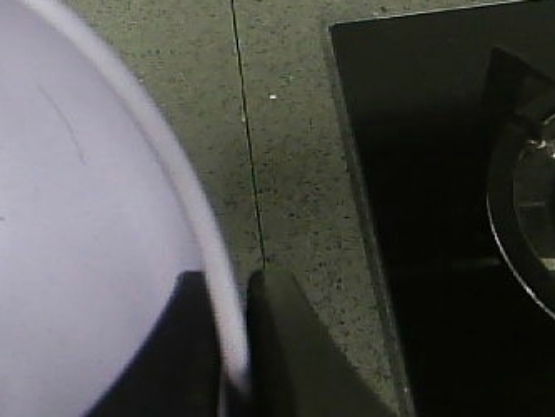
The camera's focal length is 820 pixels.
**How far does point [342, 369] lie from the point of view of this shot?
A) 45 millimeters B) 188 millimeters C) 387 millimeters D) 92 millimeters**
D) 92 millimeters

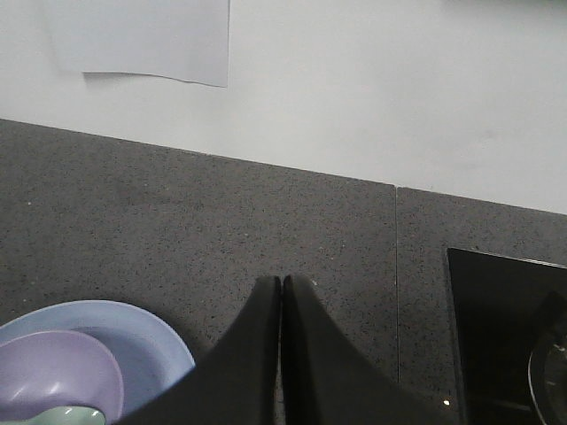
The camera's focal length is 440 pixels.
**How far does point [143, 318] lie from the point of view of this shot?
A) 401 millimeters B) 1860 millimeters C) 1115 millimeters D) 669 millimeters**
A) 401 millimeters

